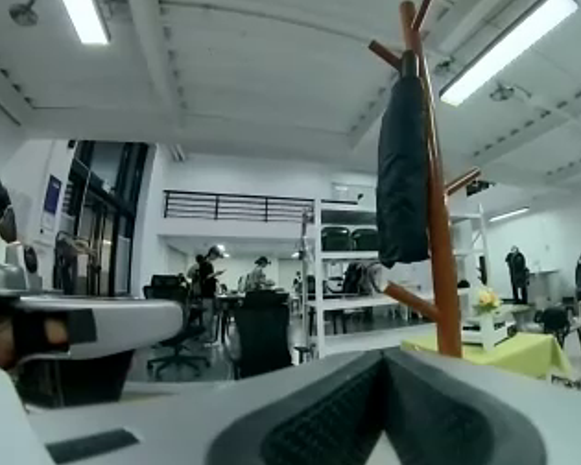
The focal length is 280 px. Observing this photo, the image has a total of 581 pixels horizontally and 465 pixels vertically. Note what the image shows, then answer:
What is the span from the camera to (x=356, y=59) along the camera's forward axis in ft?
6.099

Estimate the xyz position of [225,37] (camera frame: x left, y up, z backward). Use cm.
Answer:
(52.9, 132.4, -176.5)

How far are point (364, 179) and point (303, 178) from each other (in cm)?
129.8

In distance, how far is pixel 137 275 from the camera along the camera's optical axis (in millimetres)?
6283

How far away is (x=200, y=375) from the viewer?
2679 millimetres

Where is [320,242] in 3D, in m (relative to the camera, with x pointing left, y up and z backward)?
(-0.227, -0.081, -2.212)

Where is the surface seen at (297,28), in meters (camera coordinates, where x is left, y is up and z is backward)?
(0.032, 1.350, -1.635)

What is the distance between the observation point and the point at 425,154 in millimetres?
318

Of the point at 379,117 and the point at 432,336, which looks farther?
the point at 379,117

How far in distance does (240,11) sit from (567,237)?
573.4 cm

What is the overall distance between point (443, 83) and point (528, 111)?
1.159 m

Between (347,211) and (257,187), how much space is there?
3804mm

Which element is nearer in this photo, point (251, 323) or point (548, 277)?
point (251, 323)

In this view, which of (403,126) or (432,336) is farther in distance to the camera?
(432,336)

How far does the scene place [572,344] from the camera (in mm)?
2220

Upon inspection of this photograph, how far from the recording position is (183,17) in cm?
160.1

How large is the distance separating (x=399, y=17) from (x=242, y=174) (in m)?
4.878

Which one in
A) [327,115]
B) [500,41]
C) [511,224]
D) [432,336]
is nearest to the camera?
[500,41]

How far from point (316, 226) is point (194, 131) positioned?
1.586m

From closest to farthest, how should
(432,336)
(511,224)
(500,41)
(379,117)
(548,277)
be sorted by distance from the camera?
(500,41) < (432,336) < (379,117) < (548,277) < (511,224)

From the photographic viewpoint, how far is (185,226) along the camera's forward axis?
20.982 feet

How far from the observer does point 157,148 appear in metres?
6.759

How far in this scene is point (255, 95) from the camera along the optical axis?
240.3cm
